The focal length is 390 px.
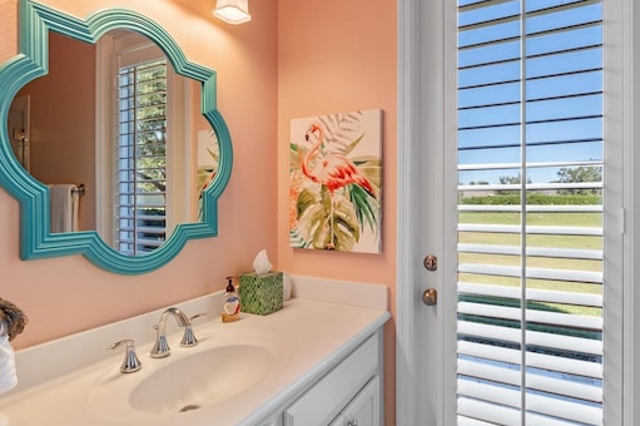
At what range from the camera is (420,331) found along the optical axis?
149 centimetres

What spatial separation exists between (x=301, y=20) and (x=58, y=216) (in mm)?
1217

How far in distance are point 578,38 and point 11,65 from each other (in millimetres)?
1551

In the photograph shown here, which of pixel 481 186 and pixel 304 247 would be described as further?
pixel 304 247

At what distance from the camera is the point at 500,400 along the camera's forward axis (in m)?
1.32

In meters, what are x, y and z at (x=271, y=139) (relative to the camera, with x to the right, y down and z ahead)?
(-0.21, -0.32, 1.67)

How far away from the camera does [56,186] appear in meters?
0.96

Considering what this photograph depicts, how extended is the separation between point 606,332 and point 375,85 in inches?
44.1

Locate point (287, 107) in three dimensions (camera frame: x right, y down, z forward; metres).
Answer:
(-0.14, -0.47, 1.68)

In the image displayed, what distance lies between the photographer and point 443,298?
4.68ft

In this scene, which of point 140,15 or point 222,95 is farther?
point 222,95

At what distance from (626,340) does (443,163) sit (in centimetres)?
77

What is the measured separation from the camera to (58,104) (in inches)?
38.0

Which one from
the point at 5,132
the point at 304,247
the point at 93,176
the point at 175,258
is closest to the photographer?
the point at 5,132

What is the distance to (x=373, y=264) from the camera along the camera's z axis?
4.98ft

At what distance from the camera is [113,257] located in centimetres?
107

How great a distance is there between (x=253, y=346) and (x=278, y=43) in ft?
4.14

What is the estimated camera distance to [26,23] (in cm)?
88

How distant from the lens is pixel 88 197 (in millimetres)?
1025

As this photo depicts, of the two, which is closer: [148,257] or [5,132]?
[5,132]

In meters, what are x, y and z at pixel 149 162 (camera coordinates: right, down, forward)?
(-0.53, -0.16, 1.19)

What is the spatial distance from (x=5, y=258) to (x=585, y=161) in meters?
1.58

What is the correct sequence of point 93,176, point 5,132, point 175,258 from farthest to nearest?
point 175,258
point 93,176
point 5,132
